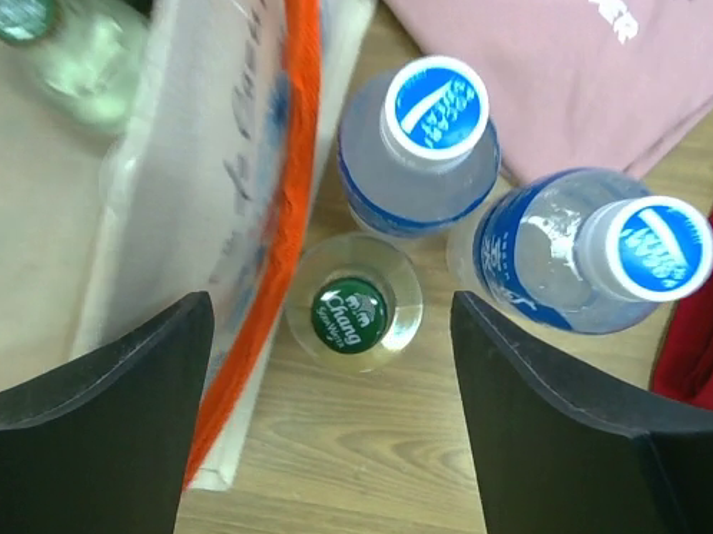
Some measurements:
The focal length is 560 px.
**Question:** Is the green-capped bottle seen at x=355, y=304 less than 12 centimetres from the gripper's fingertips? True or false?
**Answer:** true

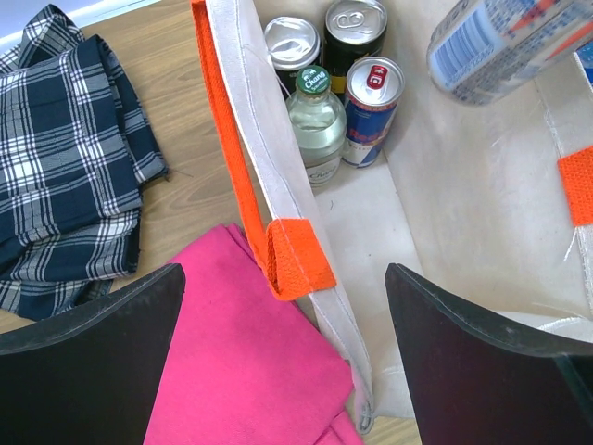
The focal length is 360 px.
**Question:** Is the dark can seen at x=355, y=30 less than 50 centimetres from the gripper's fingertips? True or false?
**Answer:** true

